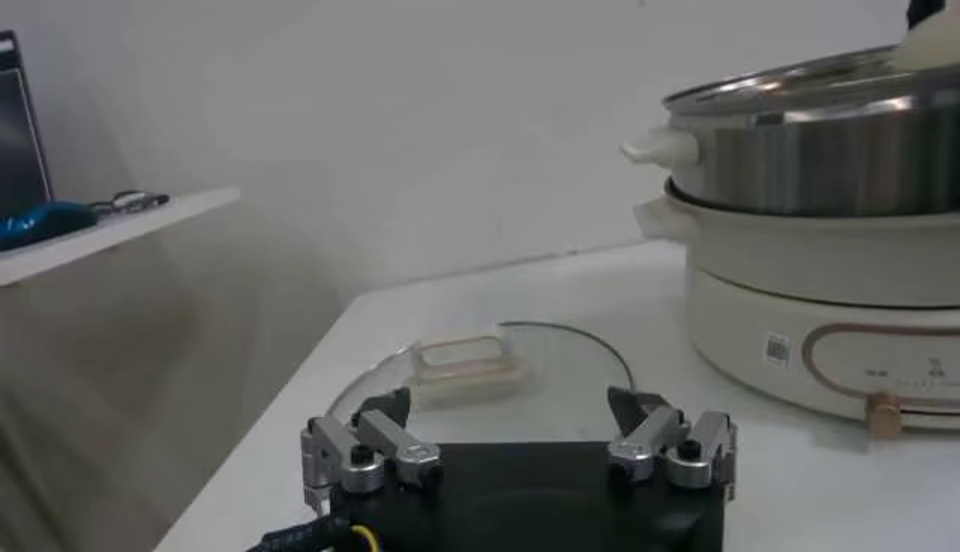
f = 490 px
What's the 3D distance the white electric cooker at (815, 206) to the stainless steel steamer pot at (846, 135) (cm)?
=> 4.2 cm.
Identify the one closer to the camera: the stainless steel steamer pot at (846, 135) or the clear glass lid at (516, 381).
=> The stainless steel steamer pot.
